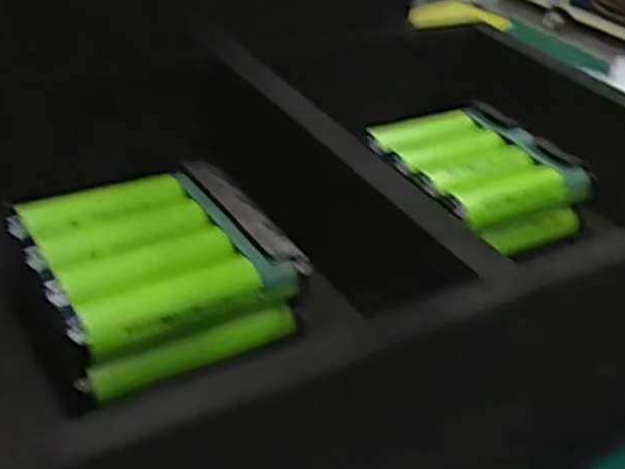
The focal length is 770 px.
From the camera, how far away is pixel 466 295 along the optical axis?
1.308 ft

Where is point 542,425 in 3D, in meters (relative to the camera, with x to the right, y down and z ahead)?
(0.151, 0.125, 0.500)

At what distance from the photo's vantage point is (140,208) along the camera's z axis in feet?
1.647

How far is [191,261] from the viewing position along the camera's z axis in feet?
1.521

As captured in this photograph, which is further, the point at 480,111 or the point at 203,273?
the point at 480,111

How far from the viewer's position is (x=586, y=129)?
2.407 ft

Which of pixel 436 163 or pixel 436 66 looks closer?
pixel 436 163

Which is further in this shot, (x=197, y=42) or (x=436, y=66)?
(x=436, y=66)

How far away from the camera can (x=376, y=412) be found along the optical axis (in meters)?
0.385

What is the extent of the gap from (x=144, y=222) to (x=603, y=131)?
0.454 metres

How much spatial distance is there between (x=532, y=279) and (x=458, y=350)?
68 mm

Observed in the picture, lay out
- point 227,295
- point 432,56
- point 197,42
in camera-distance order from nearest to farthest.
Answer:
point 227,295 → point 197,42 → point 432,56

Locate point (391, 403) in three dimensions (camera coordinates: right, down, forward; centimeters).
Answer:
(4.0, 8.5, 38.9)

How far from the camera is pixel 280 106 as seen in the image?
56.1 centimetres

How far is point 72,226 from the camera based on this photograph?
1.573 ft

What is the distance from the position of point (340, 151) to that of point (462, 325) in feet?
0.564

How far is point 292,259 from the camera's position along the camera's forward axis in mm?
471

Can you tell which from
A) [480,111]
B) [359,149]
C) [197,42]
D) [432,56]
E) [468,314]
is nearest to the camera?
[468,314]

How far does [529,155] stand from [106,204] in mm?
336

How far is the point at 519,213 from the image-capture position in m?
0.600

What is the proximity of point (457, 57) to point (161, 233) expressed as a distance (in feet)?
1.249

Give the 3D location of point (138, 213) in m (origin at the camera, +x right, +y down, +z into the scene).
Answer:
(-0.111, -0.013, 0.498)

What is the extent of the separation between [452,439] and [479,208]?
18.8cm
